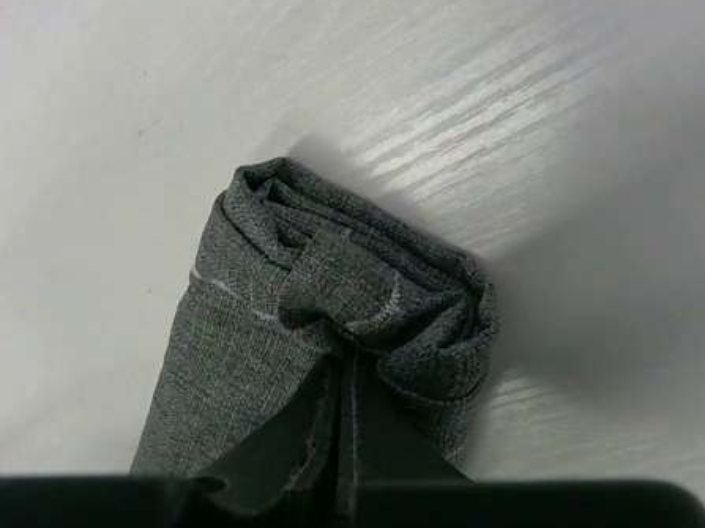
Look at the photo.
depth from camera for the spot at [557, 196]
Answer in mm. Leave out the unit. 122
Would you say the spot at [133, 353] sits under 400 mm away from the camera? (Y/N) Y
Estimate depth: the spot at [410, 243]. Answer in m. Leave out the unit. 0.138
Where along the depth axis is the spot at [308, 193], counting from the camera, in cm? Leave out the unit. 14.6
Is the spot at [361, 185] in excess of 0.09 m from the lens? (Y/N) Y
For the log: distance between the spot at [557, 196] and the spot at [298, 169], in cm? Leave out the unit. 5.8
